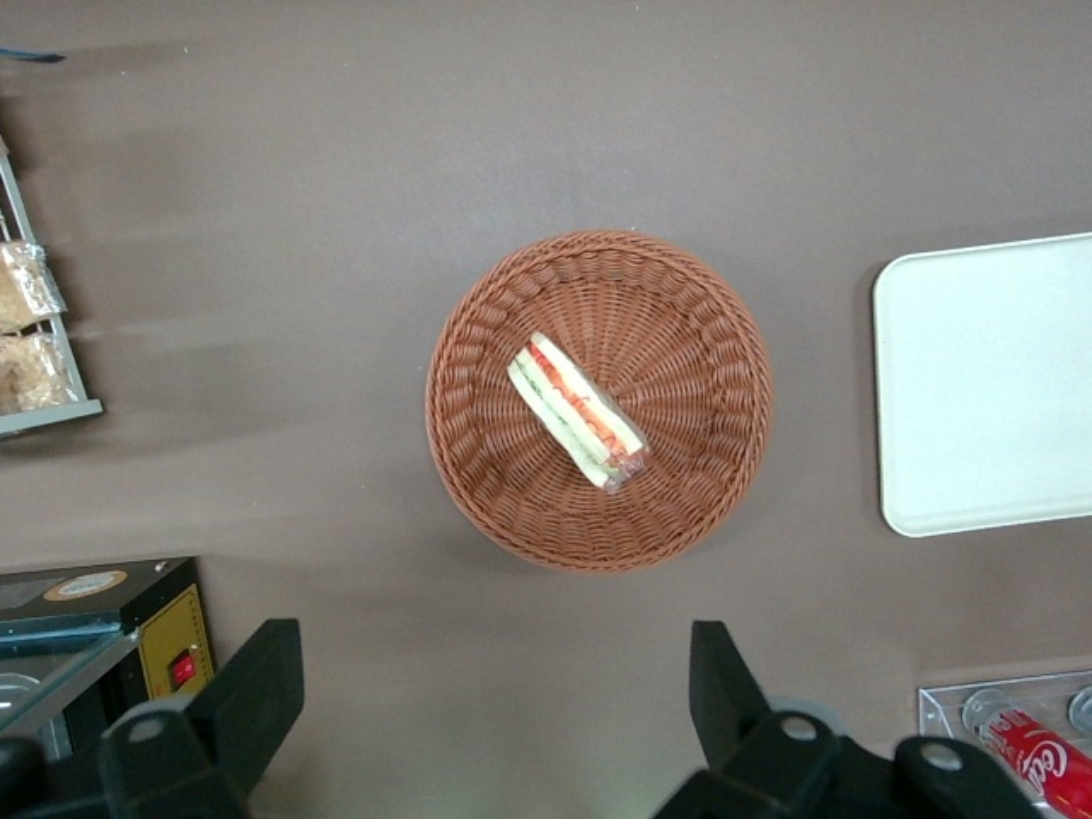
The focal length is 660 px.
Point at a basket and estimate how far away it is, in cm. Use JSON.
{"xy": [495, 478], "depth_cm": 60.1}
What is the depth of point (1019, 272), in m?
0.59
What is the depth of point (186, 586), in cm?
60.6
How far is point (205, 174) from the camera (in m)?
0.57
